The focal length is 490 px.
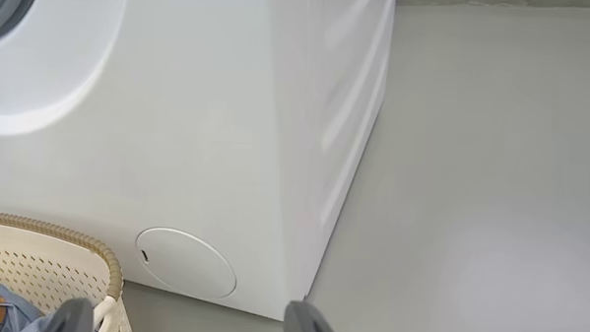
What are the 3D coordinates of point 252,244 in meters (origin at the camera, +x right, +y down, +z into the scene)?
(-0.033, 0.063, 0.393)

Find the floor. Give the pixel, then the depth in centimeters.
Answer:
(538,286), 51.9 centimeters

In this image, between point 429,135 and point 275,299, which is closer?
point 275,299

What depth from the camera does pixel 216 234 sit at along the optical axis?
0.401 m

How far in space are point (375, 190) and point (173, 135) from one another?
13.80 inches

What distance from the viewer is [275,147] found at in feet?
1.054

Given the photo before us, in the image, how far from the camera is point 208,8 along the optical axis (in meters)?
0.273

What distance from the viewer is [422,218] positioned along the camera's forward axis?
0.598 meters

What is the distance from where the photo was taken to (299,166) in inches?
14.66

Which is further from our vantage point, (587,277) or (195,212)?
(587,277)

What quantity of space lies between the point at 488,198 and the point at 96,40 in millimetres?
472

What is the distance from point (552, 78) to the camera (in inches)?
31.83

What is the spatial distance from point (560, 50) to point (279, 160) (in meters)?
0.691

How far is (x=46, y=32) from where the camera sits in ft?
1.102

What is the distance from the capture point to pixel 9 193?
45.9cm

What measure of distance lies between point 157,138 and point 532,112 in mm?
569

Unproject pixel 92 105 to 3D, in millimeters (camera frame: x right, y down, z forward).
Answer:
(-146, -46, 343)

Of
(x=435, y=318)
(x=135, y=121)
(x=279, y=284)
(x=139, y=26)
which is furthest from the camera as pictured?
(x=435, y=318)
